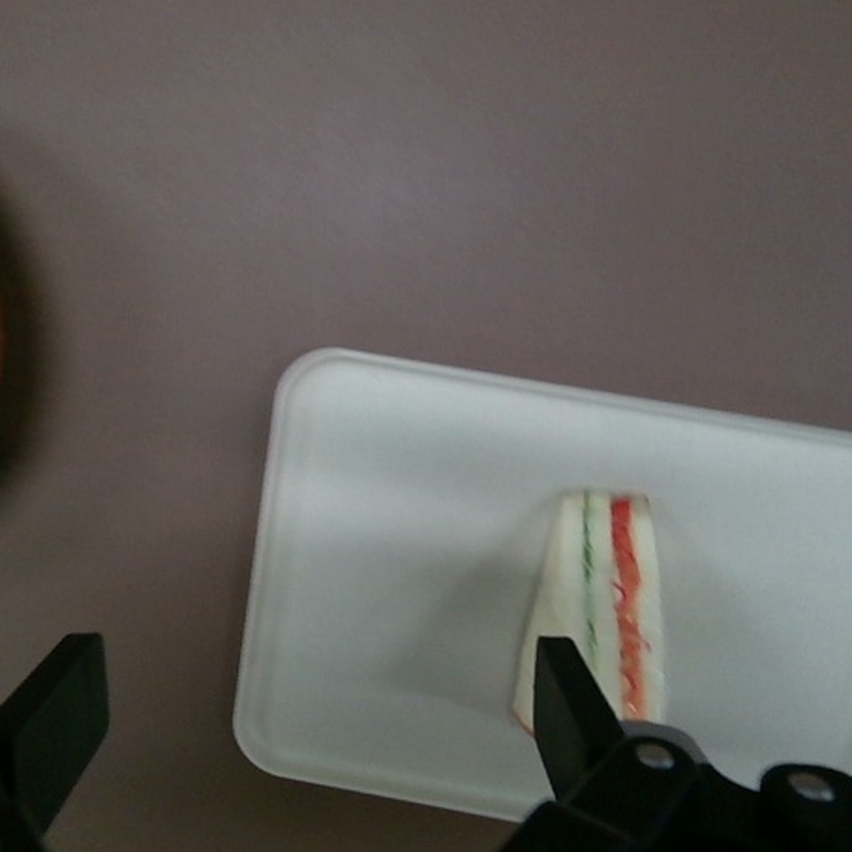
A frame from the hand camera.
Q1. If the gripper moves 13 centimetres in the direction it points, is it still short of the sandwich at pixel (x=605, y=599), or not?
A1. yes

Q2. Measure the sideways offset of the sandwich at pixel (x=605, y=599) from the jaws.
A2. right 13.7 centimetres

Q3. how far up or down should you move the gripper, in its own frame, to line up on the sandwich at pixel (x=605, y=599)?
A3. down 8.9 centimetres

